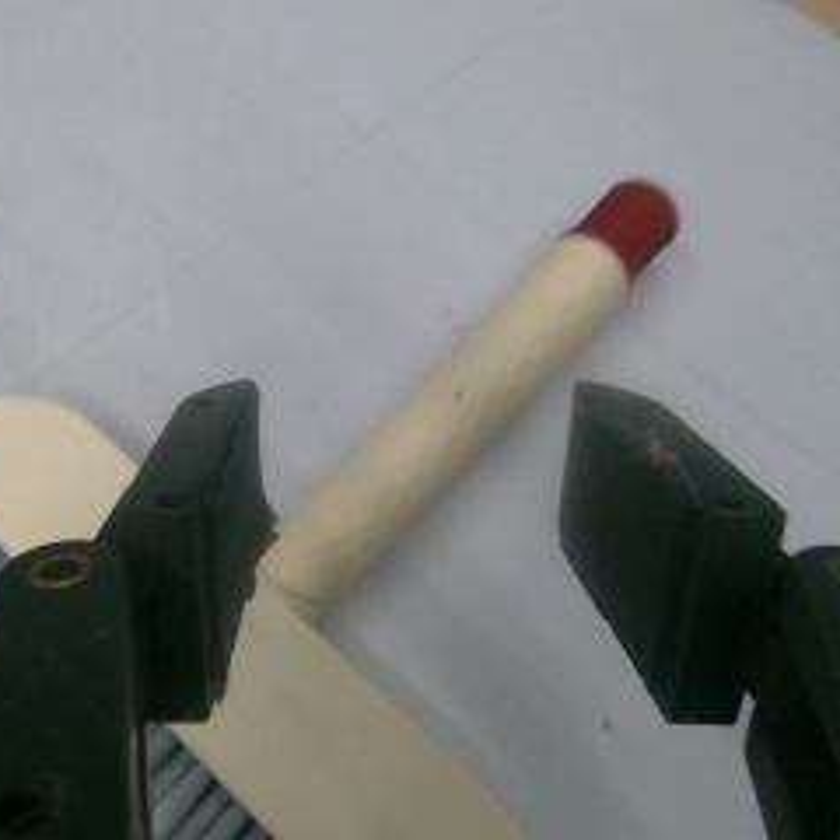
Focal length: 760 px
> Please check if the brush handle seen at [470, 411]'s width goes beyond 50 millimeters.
No.
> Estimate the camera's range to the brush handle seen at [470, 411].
I'd estimate 0.171 meters.
